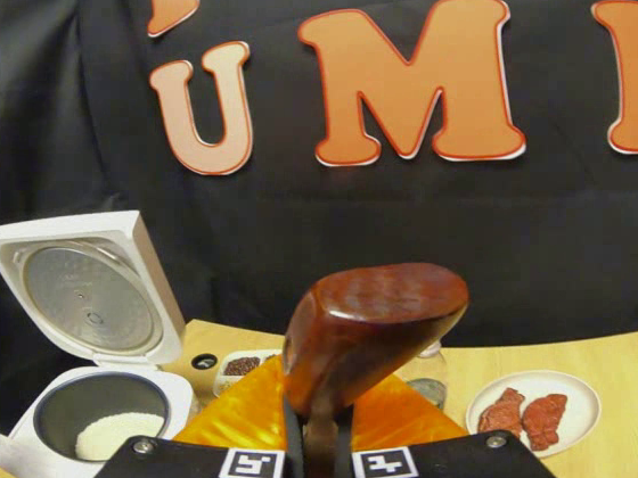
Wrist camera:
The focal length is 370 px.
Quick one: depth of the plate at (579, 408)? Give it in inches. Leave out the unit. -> 15.1
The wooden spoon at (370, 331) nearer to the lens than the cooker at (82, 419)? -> Yep.
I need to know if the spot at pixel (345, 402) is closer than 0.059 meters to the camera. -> Nope.
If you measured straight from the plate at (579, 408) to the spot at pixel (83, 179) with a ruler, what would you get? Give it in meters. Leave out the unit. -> 1.321
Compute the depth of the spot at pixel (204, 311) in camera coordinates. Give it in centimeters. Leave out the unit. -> 106.7
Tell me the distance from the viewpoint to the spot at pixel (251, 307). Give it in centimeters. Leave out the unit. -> 94.9
